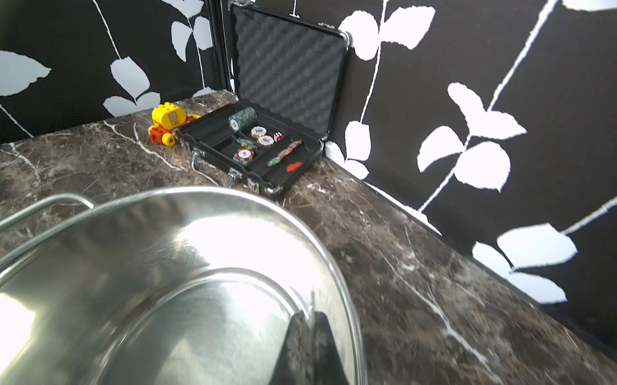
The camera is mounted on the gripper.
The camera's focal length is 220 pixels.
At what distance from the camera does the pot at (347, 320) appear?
0.147 meters.
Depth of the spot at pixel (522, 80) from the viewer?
0.285 meters.
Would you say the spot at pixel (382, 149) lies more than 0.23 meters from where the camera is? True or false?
True.
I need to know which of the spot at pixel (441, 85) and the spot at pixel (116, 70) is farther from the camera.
The spot at pixel (116, 70).
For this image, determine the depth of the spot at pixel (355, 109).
0.474 meters.
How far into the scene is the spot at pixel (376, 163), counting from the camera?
0.498 meters.
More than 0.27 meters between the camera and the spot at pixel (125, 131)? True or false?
True.
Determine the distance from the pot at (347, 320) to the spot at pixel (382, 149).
0.395 meters.
